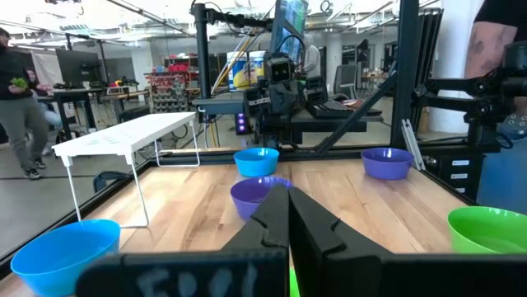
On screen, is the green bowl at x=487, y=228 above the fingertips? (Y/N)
N.
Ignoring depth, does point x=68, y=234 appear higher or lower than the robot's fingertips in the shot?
Lower.
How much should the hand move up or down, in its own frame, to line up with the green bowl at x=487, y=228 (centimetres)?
Down by 16.5 centimetres.
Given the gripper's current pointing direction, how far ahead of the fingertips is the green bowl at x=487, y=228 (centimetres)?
20.6 centimetres.
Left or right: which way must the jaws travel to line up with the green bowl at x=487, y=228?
Right.
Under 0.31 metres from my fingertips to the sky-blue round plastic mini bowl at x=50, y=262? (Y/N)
N.
